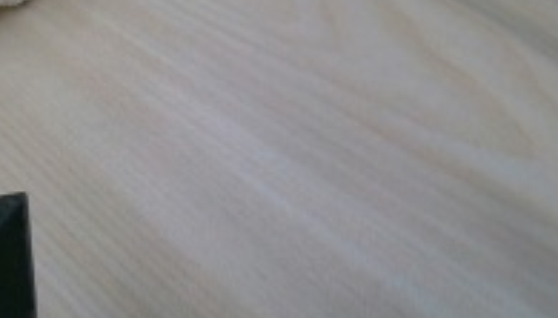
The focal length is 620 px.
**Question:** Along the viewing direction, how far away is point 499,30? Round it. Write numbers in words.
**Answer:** seventeen centimetres

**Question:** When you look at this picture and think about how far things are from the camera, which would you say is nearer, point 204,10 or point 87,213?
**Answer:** point 87,213

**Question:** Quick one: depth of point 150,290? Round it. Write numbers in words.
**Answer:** fourteen centimetres

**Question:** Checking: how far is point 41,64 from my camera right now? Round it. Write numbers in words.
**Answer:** seventeen centimetres

